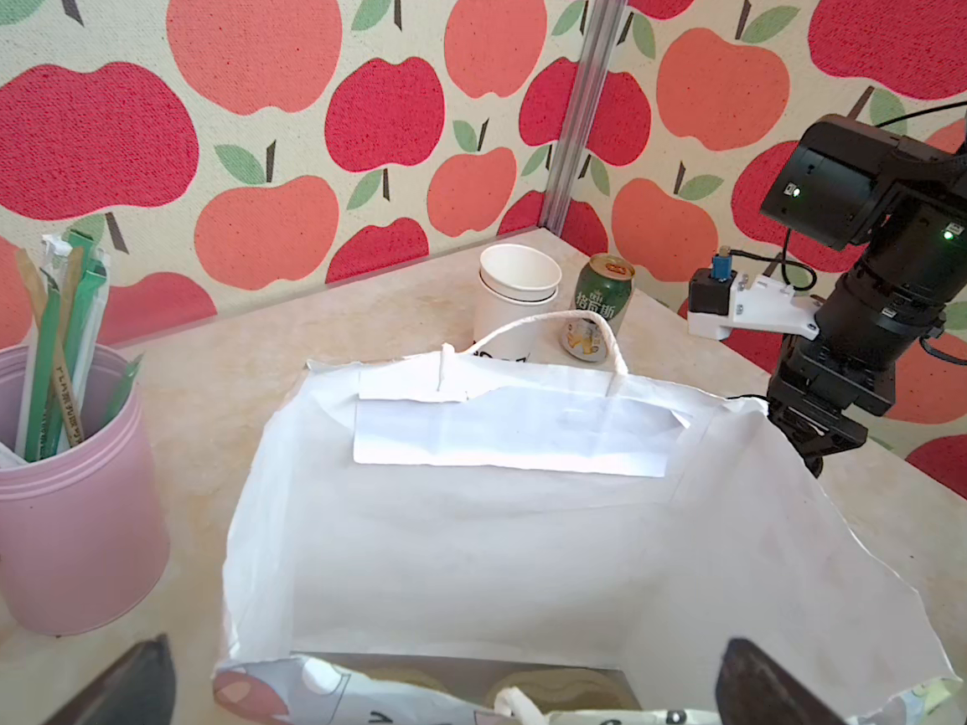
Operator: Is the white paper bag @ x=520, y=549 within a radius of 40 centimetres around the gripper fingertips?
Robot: Yep
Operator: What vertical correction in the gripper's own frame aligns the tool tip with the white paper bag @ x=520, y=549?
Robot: Down by 14.3 centimetres
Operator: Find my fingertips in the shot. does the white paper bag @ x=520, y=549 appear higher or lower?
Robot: Higher
